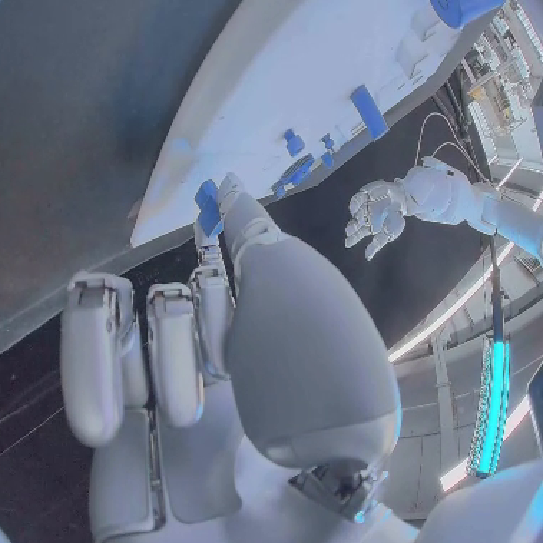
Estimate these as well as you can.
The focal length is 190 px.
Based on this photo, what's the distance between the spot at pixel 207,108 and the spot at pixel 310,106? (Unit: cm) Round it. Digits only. 8
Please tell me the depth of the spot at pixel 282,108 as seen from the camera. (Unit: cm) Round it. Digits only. 10
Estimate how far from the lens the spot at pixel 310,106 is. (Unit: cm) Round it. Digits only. 11
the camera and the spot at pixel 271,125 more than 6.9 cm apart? yes
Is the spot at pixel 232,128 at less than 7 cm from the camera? no
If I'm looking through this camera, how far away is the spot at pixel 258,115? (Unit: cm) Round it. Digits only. 9
